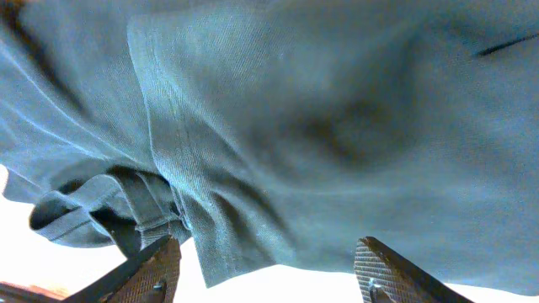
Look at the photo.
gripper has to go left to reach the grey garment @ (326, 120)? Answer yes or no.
No

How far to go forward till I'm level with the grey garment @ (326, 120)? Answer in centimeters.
Roughly 5.6 cm

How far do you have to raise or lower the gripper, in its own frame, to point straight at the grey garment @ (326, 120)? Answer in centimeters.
Up by 2.9 cm

